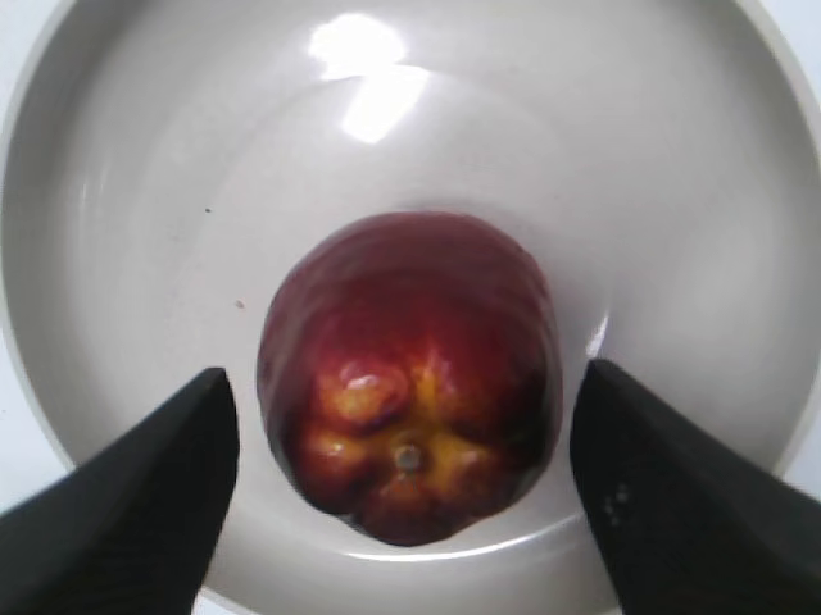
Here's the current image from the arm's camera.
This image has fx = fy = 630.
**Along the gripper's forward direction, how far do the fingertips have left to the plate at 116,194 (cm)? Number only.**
6.9

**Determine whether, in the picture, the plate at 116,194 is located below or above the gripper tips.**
above

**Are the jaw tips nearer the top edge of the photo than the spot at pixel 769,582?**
yes

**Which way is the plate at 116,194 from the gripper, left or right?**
left

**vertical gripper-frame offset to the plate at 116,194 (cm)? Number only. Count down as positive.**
-2.4

